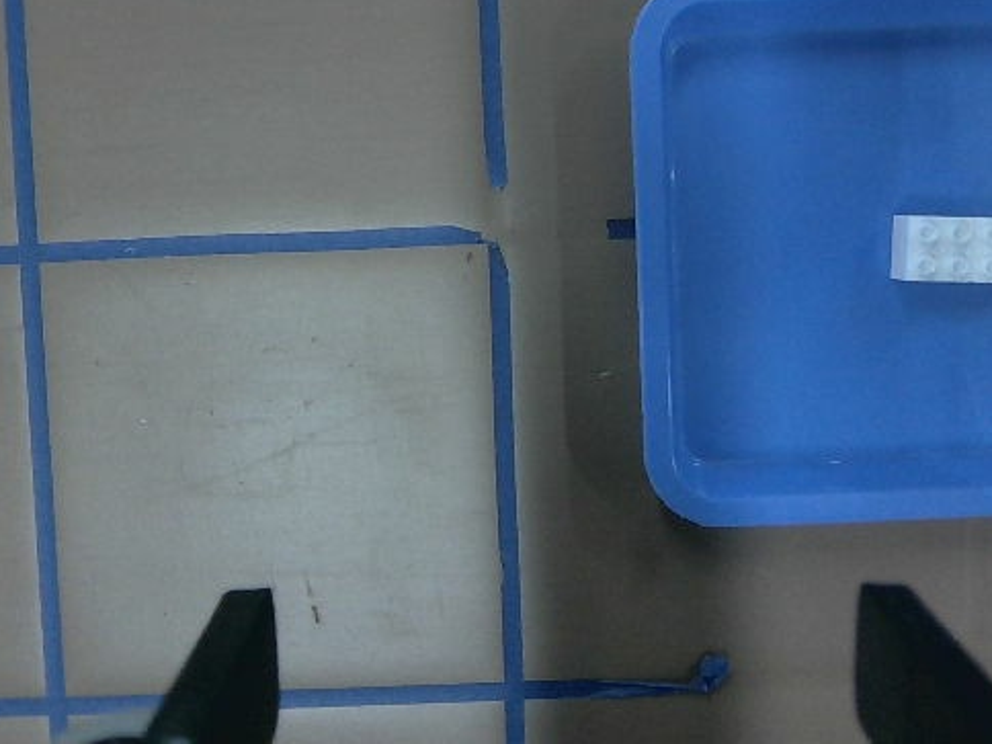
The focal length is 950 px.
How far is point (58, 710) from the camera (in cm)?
49.9
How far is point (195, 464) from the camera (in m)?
0.493
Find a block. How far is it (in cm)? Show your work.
Location: (935, 246)
Opposite edges: (964, 281), (966, 217)
Span in the image = sqrt((966 - 964)^2 + (281 - 217)^2) = 64 px
Actual span ≈ 3.1 cm
Distance from the camera = focal length * actual span / span in the image = 950 * 3.1 / 64 = 46.0 cm
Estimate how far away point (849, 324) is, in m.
0.486
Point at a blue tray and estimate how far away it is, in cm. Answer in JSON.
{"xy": [816, 103], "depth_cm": 48.0}
